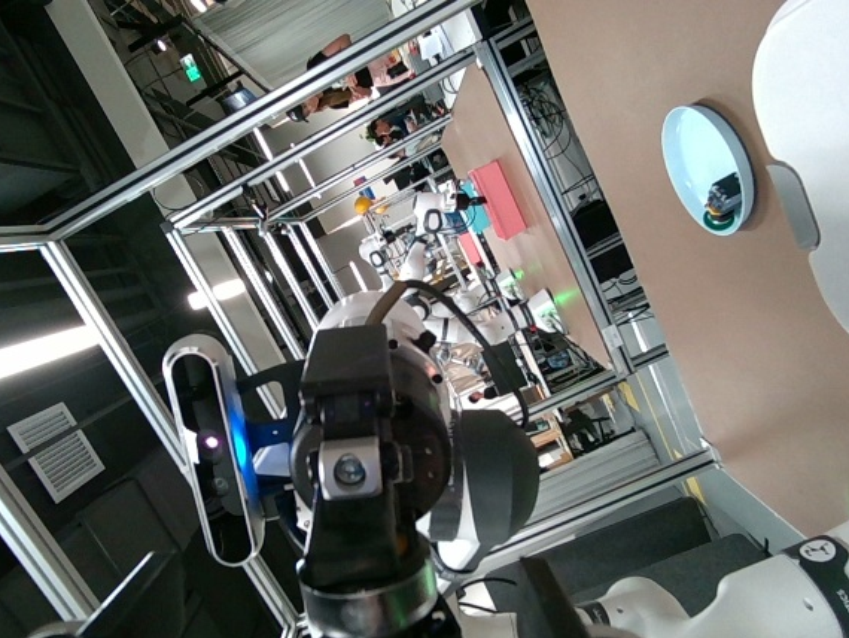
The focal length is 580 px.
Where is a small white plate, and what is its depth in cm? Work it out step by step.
Location: (705, 149)
Endpoints: (688, 106), (730, 232)
Size in pixels = sqrt((730 - 688)^2 + (232 - 106)^2) = 133 px
Actual size ≈ 17.1 cm
Distance = focal length * actual size / size in pixels = 580 * 17.1 / 133 = 74.6 cm
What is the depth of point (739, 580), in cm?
71.3
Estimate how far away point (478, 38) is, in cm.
173.9
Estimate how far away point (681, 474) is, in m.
1.386
